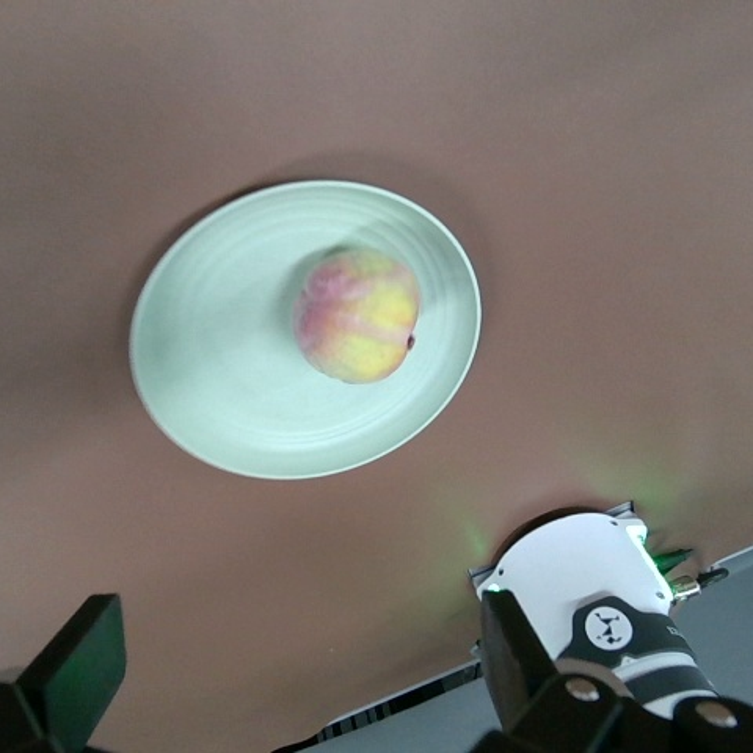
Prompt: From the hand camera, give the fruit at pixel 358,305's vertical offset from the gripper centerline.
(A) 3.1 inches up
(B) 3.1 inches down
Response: (A) 3.1 inches up

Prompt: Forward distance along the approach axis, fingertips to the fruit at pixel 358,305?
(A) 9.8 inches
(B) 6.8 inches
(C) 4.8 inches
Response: (B) 6.8 inches

